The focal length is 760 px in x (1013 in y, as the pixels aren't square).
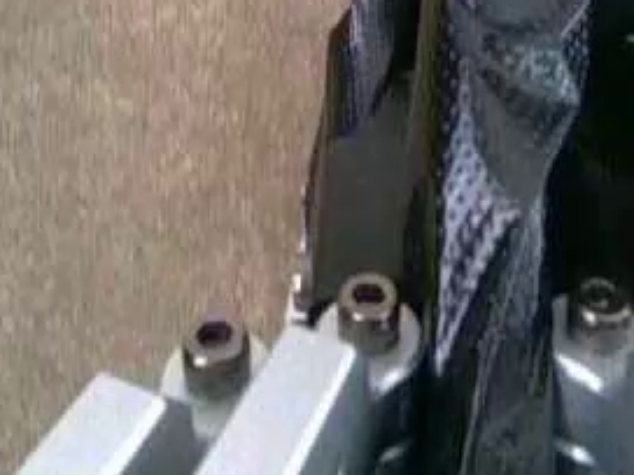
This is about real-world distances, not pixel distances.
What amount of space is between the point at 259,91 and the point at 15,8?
111 mm

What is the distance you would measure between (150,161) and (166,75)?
0.102 ft

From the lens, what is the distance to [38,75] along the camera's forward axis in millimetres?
334

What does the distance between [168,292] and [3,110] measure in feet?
0.30

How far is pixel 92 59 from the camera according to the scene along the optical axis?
1.118 feet

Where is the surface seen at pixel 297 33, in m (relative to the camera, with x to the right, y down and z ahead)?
(-0.009, -0.075, 0.368)

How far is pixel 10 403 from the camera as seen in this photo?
12.53 inches

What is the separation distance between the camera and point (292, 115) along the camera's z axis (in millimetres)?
365

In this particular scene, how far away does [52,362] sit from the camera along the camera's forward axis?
0.33 meters

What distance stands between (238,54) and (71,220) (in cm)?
9.4

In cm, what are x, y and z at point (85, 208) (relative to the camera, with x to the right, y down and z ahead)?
(-9.9, -1.0, 33.4)

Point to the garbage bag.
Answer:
[504,73]

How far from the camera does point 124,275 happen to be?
0.34 meters

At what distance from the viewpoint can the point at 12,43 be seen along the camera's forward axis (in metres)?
0.33

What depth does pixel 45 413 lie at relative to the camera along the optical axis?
322mm
